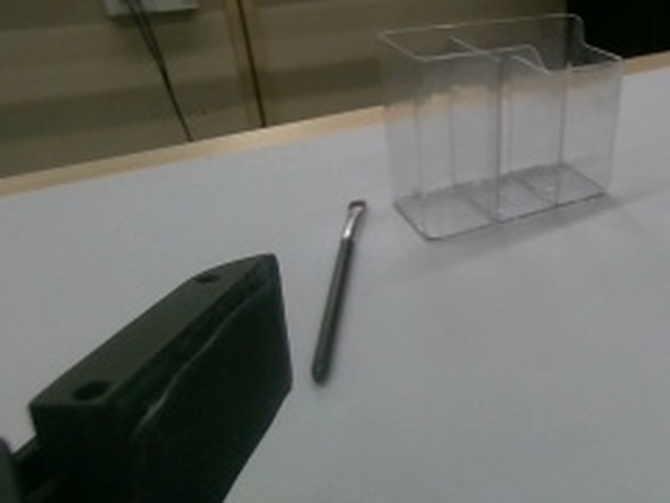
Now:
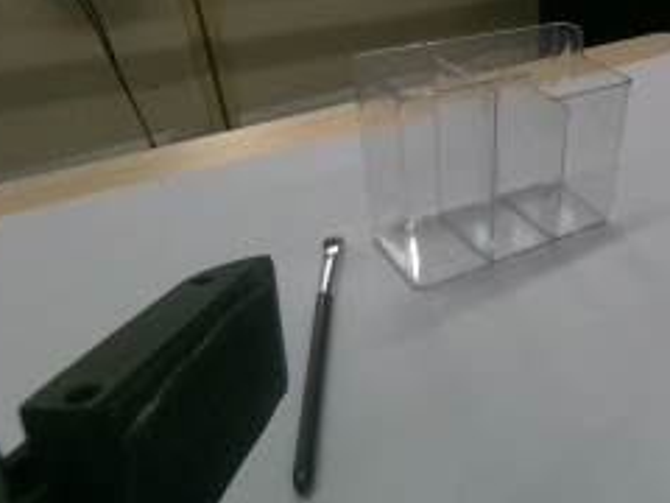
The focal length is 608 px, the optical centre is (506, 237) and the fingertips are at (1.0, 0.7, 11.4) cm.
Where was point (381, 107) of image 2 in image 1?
[400, 84]
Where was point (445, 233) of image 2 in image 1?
[456, 193]
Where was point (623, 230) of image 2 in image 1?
[622, 201]
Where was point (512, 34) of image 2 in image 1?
[520, 23]
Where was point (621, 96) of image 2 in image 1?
[616, 74]
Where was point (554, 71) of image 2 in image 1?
[556, 53]
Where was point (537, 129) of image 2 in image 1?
[539, 100]
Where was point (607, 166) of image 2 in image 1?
[604, 140]
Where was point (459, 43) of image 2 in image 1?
[473, 27]
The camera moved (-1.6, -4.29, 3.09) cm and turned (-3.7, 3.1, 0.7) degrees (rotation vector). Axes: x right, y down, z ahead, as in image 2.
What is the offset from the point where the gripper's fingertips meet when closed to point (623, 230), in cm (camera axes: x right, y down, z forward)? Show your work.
In image 1: (622, 201)
Lens distortion: small
With the camera's turn undone = (622, 201) rotated by (3.7, -3.1, -0.7) degrees = (588, 161)
Parallax in y = 161 - 230 = -69 px
Pixels from centre = 161 - 237 = -76 px
Depth = (focal length × move down - pixels from centre × move ahead) / parallax = (608 × (-4.29) - (-76) × 3.09) / (-69) = (-2608.32 - (-234.84)) / (-69) = -2373.48 / (-69) = 34.4 cm
Right of the camera = (x - centre x) × depth / focal length = (623 - 506) × 34.4 / 608 = 6.6 cm
Down from the camera = (y - centre y) × depth / focal length = (230 - 237) × 34.4 / 608 = -0.4 cm
From the fingertips = (right, down, depth) - fingertips = (6.6, -0.4, 34.4) - (1.0, 0.7, 11.4) = (5.6, -1.1, 23.0) cm
Is that point where the fingertips would close? no
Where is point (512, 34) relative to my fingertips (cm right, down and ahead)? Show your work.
In image 1: (520, 23)
Lens distortion: small
With the camera's turn undone = (520, 23) rotated by (3.7, -3.1, -0.7) degrees = (484, -22)
Parallax in y = -22 - 34 = -56 px
Pixels from centre = -22 - 237 = -259 px
Depth = (focal length × move down - pixels from centre × move ahead) / parallax = (608 × (-4.29) - (-259) × 3.09) / (-56) = (-2608.32 - (-800.31)) / (-56) = -1808.01 / (-56) = 32.3 cm
Right of the camera = (x - centre x) × depth / focal length = (512 - 506) × 32.3 / 608 = 0.3 cm
Down from the camera = (y - centre y) × depth / focal length = (34 - 237) × 32.3 / 608 = -10.8 cm
From the fingertips = (right, down, depth) - fingertips = (0.3, -10.8, 32.3) - (1.0, 0.7, 11.4) = (-0.7, -11.5, 20.9) cm
Is that point where the fingertips would close? no
